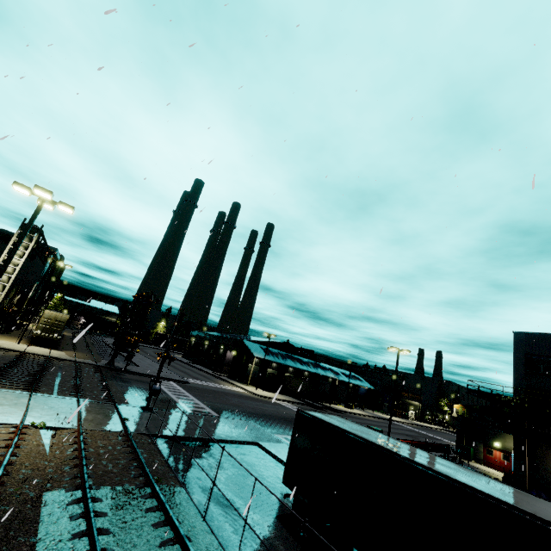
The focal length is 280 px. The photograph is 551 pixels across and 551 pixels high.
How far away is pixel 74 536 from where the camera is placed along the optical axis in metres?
6.70

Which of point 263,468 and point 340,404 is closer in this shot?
point 263,468

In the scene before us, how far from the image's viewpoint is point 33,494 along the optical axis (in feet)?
25.8

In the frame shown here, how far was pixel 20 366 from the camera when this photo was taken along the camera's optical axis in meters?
21.9

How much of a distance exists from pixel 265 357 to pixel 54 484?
46.1 meters

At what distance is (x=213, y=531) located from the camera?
8328 mm

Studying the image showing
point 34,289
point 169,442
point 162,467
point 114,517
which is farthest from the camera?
point 34,289

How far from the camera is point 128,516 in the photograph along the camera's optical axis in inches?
311

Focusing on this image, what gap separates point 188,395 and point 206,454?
49.0ft

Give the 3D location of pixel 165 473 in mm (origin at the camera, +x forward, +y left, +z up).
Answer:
(11039, 4398, -7917)

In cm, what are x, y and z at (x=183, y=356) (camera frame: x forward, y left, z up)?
(7850, 2613, -2318)

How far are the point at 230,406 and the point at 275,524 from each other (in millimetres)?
19717

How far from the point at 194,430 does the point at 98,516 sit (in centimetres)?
1003

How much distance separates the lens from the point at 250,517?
34.0 feet

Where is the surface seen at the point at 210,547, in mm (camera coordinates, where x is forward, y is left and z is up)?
(7680, 1812, -7572)

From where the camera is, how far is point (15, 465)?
8844 millimetres

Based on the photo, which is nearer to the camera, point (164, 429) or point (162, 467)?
point (162, 467)

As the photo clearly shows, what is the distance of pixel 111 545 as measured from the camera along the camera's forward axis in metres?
6.75

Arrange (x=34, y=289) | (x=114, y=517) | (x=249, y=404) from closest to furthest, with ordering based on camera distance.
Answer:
(x=114, y=517)
(x=249, y=404)
(x=34, y=289)

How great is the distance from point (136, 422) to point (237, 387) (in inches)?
1264

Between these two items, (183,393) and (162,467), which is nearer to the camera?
(162,467)

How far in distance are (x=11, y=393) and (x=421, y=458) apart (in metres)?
20.0

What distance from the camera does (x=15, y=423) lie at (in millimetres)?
11773
